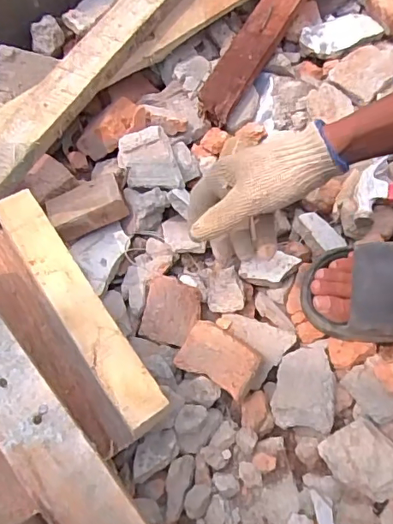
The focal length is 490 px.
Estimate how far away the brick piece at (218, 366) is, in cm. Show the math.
Opposite edges: (185, 338), (255, 378)
Physical span: about 8.9 cm
Span in pixels = sqrt((255 - 185)^2 + (378 - 338)^2) = 81 px
Depth = focal length * physical span / span in pixels = 490 * 8.9 / 81 = 53.8 cm
